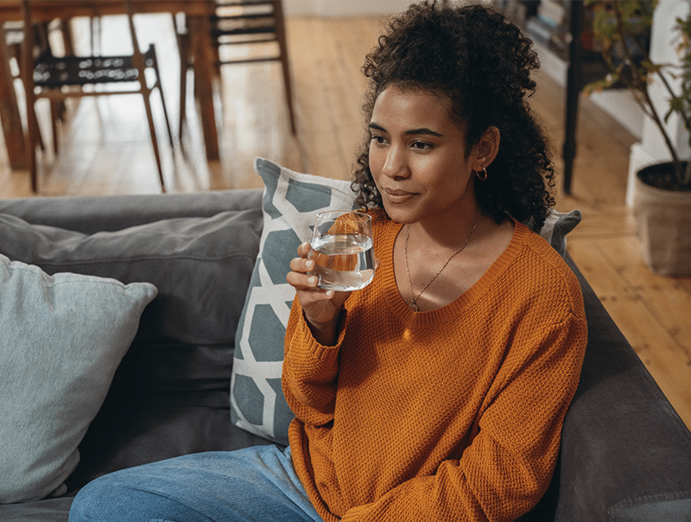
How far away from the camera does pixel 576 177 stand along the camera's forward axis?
320cm

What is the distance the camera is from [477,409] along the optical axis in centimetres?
100

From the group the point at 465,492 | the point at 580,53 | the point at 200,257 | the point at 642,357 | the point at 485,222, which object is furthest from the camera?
the point at 580,53

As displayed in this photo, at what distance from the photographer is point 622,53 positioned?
2.80m

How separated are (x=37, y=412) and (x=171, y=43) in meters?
4.89

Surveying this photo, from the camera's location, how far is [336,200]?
4.39ft

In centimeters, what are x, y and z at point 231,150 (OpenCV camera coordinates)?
(-59, -57, 368)

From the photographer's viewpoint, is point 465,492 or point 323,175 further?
point 323,175

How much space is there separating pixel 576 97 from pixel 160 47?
3.68 metres

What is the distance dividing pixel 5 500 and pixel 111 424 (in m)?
0.23

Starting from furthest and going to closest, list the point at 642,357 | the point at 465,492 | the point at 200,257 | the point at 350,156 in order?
the point at 350,156, the point at 642,357, the point at 200,257, the point at 465,492

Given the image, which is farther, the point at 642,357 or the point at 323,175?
the point at 323,175

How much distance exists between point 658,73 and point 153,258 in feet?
5.76

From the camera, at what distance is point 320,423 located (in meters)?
1.15

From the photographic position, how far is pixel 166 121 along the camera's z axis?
3.55 m

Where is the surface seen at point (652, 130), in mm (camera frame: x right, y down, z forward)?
(1202, -512, 2766)

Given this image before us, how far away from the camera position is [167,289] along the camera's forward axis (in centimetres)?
138

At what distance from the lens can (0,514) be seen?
1191 mm

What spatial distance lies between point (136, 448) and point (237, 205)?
22.2 inches

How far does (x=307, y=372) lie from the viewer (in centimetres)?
106

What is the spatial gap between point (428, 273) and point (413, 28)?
0.37 m

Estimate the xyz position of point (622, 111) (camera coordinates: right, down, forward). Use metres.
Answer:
(1.50, -0.81, 3.82)

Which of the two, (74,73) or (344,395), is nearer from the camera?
(344,395)
